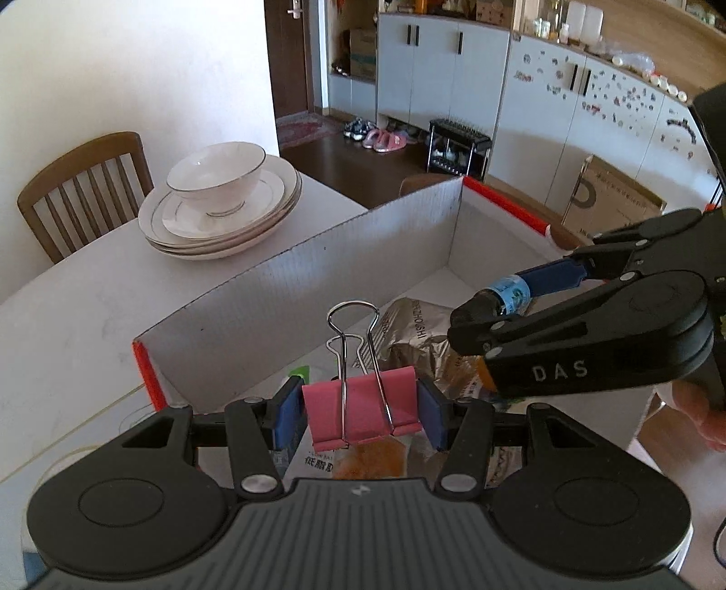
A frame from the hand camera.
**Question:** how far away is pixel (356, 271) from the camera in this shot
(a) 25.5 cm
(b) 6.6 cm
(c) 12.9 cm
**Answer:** a

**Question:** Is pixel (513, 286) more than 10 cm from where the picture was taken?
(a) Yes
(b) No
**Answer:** a

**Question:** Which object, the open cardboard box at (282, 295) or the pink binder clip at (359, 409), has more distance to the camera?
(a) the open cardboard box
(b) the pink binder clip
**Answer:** a

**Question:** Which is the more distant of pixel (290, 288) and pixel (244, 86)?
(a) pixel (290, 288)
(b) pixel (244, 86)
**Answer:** b

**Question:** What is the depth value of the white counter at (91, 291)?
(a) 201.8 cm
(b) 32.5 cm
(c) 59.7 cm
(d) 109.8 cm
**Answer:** b

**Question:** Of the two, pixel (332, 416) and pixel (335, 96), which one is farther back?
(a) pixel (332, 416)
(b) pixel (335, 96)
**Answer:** b

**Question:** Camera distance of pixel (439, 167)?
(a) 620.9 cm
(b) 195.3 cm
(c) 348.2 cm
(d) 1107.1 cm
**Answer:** b

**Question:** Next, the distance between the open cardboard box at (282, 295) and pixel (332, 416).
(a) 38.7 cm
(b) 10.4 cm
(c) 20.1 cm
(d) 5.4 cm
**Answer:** b

